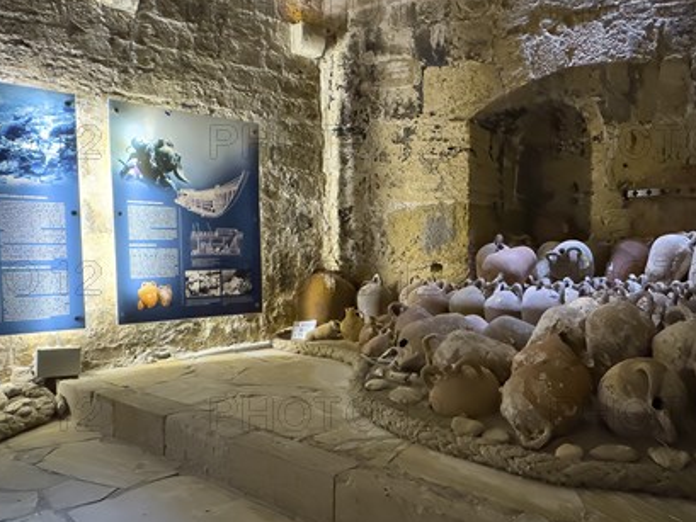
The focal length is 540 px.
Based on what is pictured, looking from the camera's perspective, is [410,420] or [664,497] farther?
[410,420]

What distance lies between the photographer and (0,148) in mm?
3350

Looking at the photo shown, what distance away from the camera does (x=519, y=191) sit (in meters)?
4.95

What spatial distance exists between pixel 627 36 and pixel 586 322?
8.14 ft

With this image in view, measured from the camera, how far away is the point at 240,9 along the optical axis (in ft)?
14.3

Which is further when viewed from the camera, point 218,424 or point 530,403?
point 218,424

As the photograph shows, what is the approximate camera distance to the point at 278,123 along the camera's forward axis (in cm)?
464

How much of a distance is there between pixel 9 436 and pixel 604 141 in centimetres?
424

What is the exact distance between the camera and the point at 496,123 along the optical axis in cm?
447

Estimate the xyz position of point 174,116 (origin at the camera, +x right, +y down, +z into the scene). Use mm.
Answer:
(-1290, -1089, 4042)

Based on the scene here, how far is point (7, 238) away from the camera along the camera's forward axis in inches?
133

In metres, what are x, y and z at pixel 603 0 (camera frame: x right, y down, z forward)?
(1.84, -1.88, 3.68)

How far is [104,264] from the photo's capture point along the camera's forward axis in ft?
12.4

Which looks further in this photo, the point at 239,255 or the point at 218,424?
the point at 239,255

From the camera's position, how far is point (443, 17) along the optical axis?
14.0 feet

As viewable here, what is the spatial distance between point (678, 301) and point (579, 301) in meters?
0.43

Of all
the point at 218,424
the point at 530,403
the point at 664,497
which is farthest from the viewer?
the point at 218,424

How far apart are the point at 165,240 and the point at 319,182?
1.50 metres

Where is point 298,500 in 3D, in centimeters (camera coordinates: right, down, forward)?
(-18, 89, 207)

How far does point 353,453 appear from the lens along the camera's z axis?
6.96ft

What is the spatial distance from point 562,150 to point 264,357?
3294 millimetres

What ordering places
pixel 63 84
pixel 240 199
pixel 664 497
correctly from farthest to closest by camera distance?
pixel 240 199
pixel 63 84
pixel 664 497

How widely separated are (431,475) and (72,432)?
2145 mm
